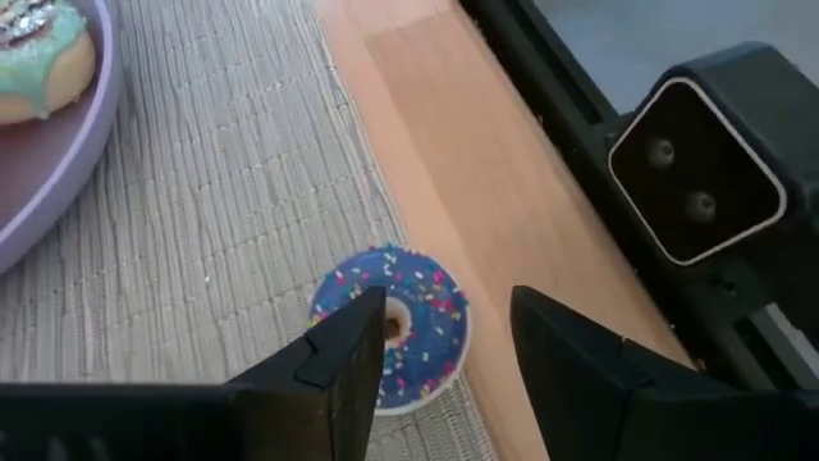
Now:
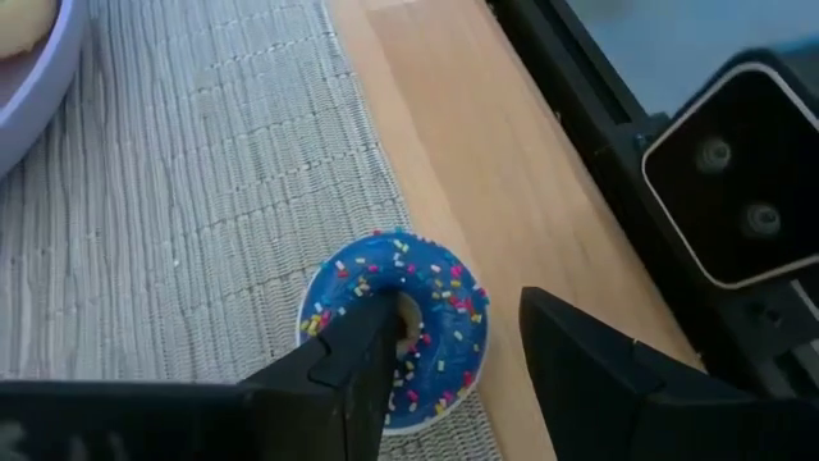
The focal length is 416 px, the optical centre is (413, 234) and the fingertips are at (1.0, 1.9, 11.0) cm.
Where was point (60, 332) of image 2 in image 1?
[117, 341]
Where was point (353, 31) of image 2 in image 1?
[351, 60]
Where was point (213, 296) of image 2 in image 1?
[239, 307]
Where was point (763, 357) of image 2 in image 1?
[722, 324]
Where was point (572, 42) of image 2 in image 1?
[548, 52]
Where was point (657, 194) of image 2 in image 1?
[623, 187]
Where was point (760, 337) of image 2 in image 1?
[719, 305]
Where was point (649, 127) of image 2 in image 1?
[617, 126]
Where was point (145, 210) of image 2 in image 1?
[179, 234]
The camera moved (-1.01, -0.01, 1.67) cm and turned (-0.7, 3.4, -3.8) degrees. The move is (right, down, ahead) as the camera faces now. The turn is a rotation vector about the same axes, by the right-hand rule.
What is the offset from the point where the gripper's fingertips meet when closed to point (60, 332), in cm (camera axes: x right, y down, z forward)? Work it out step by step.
In image 1: (117, 341)
Lens distortion: small
Without the rotation = (117, 341) rotated by (0.7, -3.4, 3.8) degrees = (72, 319)
Shift in y = 319 - 332 = -13 px
Pixels from centre = 319 - 234 = 85 px
Depth = (focal length * move down - pixels from centre * move ahead) / shift = (416 * (-0.01) - 85 * 1.67) / (-13) = (-4.16 - 141.95) / (-13) = -146.11 / (-13) = 11.2 cm
Right of the camera = (x - centre x) * depth / focal length = (60 - 413) * 11.2 / 416 = -9.5 cm
Down from the camera = (y - centre y) * depth / focal length = (332 - 234) * 11.2 / 416 = 2.6 cm
From the fingertips = (right, down, depth) - fingertips = (-9.5, 2.6, 11.2) - (1.0, 1.9, 11.0) = (-10.5, 0.7, 0.2) cm
Between the fingers? no
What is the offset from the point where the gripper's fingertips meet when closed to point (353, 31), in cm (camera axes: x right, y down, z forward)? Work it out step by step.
In image 1: (351, 60)
Lens distortion: small
Without the rotation = (351, 60) rotated by (0.7, -3.4, 3.8) degrees = (337, 48)
Shift in y = 48 - 31 = 17 px
Pixels from centre = 48 - 234 = -186 px
Depth = (focal length * move down - pixels from centre * move ahead) / shift = (416 * (-0.01) - (-186) * 1.67) / 17 = (-4.16 - (-310.62)) / 17 = 306.46 / 17 = 18.0 cm
Right of the camera = (x - centre x) * depth / focal length = (353 - 413) * 18.0 / 416 = -2.6 cm
Down from the camera = (y - centre y) * depth / focal length = (31 - 234) * 18.0 / 416 = -8.8 cm
From the fingertips = (right, down, depth) - fingertips = (-2.6, -8.8, 18.0) - (1.0, 1.9, 11.0) = (-3.6, -10.7, 7.0) cm
Between the fingers? no
